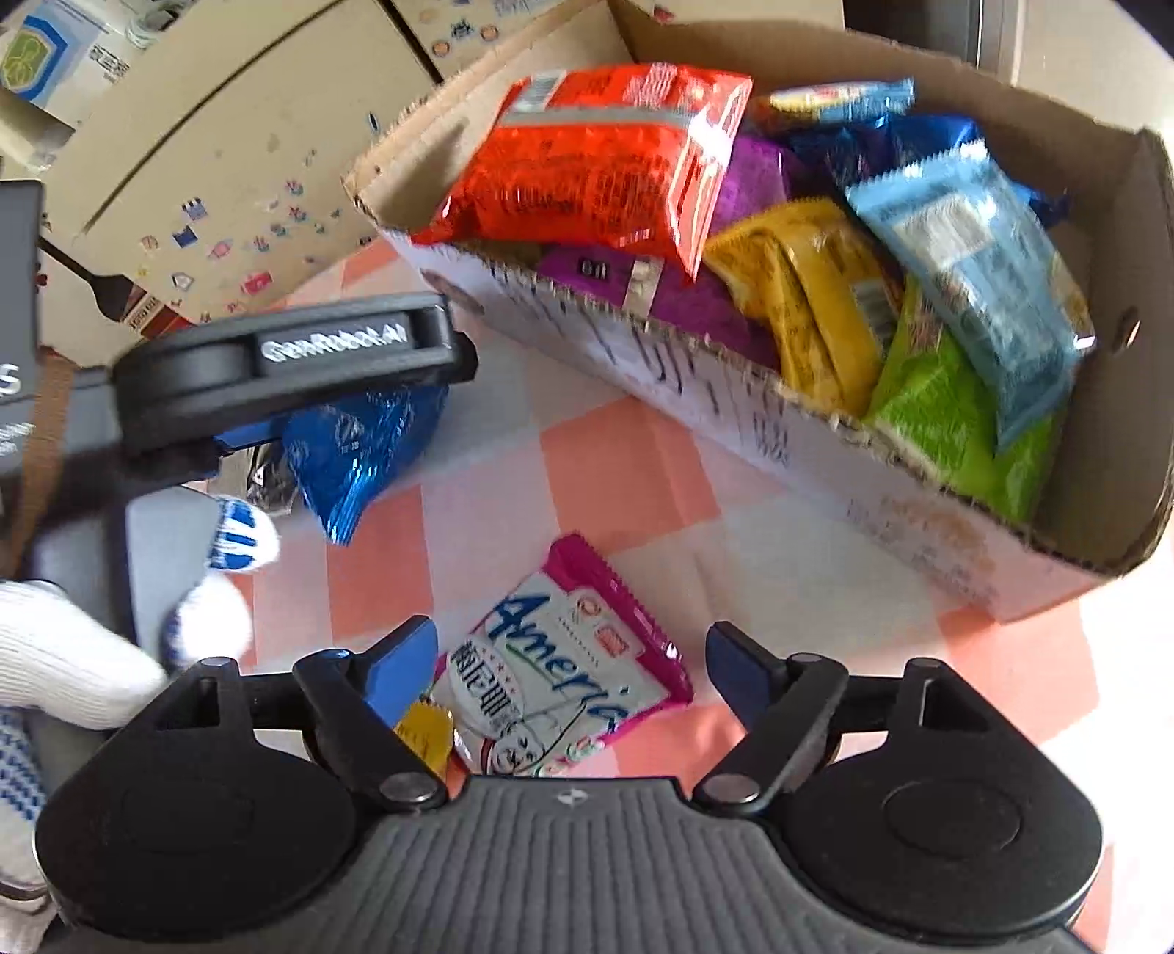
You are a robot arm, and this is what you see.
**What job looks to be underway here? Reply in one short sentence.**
Small wrapped packets seem to be getting moved between the table and an open box using grippers.

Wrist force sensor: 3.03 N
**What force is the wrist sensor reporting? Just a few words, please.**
3.03 N

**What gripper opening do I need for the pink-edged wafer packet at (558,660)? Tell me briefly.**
Best guess: 6.8 centimetres.

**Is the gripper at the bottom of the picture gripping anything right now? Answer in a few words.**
No, its jaws are open

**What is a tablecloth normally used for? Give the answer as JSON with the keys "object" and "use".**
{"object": "tablecloth", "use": "covering and protecting a table"}

